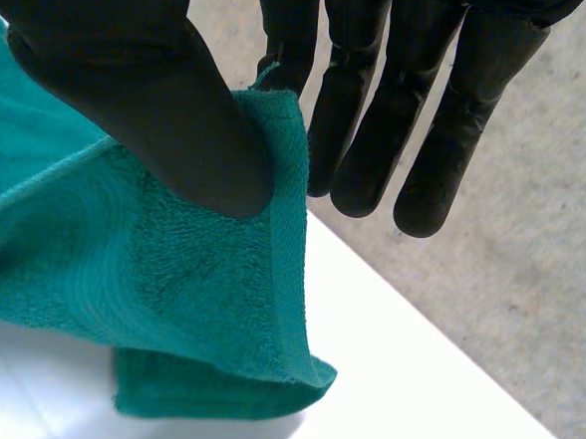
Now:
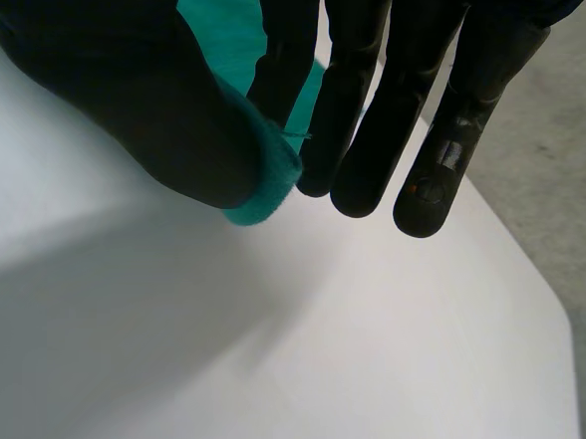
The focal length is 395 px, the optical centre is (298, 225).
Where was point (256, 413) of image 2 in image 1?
out of view
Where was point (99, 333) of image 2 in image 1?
out of view
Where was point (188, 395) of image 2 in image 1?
out of view
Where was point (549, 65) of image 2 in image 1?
[496, 234]
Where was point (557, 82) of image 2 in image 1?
[508, 248]
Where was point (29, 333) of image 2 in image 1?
out of view
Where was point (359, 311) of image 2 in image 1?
out of view
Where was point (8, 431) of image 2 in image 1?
out of view
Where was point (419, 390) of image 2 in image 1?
out of view
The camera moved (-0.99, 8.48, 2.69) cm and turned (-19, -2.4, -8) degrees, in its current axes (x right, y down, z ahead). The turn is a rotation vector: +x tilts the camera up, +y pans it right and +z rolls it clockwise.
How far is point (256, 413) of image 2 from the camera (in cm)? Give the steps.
In image 1: out of view, so can't triangulate
Estimated depth ≈ 17.6 cm
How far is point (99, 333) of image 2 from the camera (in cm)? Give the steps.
In image 1: out of view, so can't triangulate
Estimated depth ≈ 15.1 cm
